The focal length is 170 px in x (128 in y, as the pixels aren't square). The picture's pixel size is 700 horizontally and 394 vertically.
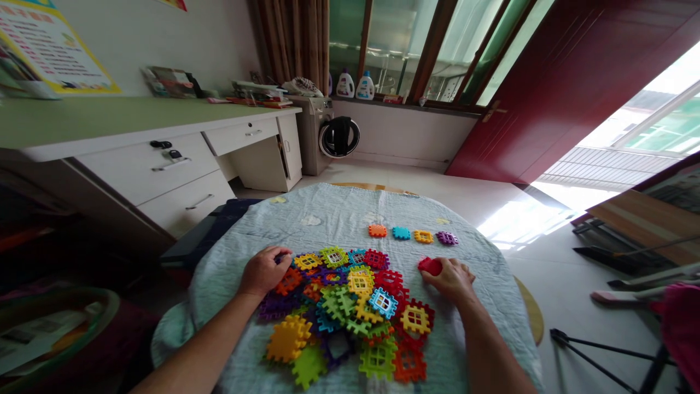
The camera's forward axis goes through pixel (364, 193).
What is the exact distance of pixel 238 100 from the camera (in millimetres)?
963

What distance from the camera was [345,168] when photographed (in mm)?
1975

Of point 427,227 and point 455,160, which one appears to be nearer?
point 427,227

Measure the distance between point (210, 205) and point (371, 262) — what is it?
0.689 metres

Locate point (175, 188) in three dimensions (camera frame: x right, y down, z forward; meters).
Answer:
(-0.596, -0.023, 0.536)

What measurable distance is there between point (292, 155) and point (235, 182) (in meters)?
0.588

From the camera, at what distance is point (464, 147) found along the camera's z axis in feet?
6.502

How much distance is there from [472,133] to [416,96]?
79.6 centimetres

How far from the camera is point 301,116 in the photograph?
1.269m

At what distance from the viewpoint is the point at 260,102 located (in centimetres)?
96.6

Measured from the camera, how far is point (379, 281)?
1.256 ft

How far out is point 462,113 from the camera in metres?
1.803

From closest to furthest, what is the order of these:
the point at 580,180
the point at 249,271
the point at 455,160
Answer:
1. the point at 249,271
2. the point at 455,160
3. the point at 580,180

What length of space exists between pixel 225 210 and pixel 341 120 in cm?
132.0

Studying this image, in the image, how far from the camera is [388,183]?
1.836 meters

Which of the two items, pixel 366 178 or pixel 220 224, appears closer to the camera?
pixel 220 224

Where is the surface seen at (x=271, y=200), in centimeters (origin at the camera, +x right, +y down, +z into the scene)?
(-32.6, 2.9, 59.5)

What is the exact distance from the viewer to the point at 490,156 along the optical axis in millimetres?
2094

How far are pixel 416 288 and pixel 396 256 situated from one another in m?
0.099

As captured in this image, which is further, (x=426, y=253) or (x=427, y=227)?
(x=427, y=227)

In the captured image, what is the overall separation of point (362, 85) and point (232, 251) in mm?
2085

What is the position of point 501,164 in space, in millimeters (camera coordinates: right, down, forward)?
(1793, -522, 2215)

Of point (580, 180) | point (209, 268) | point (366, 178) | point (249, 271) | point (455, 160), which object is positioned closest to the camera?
point (249, 271)
